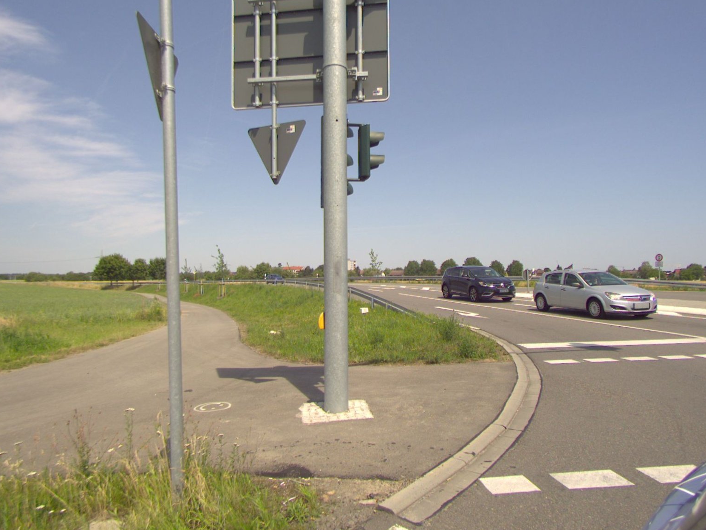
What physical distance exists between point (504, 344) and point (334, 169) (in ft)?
19.5

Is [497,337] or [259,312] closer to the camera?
[497,337]

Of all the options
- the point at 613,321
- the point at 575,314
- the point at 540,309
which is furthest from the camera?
the point at 540,309

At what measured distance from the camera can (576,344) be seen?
9474mm

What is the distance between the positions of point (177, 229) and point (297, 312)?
67.7ft

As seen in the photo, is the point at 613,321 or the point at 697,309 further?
the point at 697,309

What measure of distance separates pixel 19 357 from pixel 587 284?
1559cm

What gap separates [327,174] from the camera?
5.14m

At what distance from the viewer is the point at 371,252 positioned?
6396cm

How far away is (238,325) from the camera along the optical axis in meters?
18.2

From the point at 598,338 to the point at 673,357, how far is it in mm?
2193

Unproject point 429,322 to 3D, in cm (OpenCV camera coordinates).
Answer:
(202, 149, 1246)

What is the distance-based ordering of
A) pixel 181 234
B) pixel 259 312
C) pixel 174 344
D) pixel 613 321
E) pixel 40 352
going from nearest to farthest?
pixel 181 234, pixel 40 352, pixel 174 344, pixel 613 321, pixel 259 312

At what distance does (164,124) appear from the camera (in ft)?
8.97

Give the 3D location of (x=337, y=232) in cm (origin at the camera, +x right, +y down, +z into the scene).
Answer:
(-18, -36, 514)

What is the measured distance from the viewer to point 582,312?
52.2 feet

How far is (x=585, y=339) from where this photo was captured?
32.4 ft

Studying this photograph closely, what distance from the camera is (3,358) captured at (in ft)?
30.2

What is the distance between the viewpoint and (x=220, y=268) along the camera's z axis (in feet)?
180

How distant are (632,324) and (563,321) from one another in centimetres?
166

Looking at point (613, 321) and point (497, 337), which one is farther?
point (613, 321)

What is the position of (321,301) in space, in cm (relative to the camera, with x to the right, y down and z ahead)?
(-170, 183, 2425)

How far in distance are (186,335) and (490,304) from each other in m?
12.4
